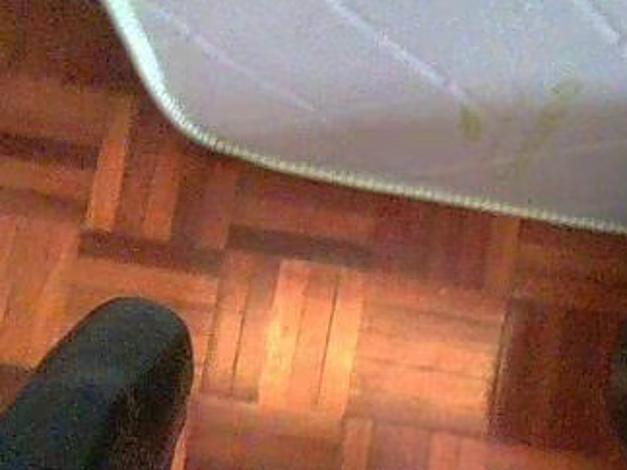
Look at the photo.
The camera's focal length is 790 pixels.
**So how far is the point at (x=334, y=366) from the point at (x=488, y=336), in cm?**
Just about 13.3 centimeters.

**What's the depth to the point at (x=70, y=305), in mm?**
The point at (x=70, y=305) sits about 672 millimeters away.

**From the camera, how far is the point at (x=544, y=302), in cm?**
66.6 centimeters.

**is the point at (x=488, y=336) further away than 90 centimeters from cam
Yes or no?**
No

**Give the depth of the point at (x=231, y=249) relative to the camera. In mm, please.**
Looks like 680 millimeters.

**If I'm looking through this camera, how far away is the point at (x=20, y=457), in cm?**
Approximately 6.6 centimeters.

